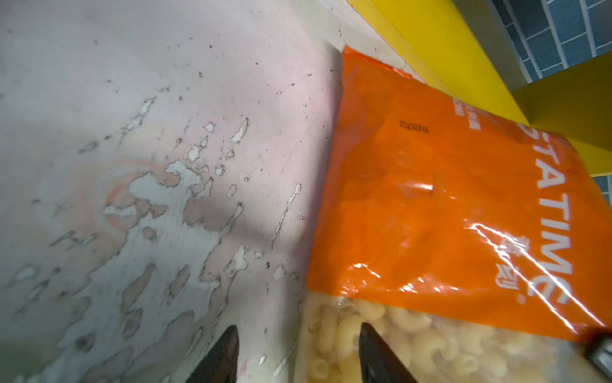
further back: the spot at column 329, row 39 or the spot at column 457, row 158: spot at column 329, row 39
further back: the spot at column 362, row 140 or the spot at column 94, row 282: spot at column 362, row 140
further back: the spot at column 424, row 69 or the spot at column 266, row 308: spot at column 424, row 69
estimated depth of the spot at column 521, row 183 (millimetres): 138
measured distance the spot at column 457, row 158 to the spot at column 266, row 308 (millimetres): 142
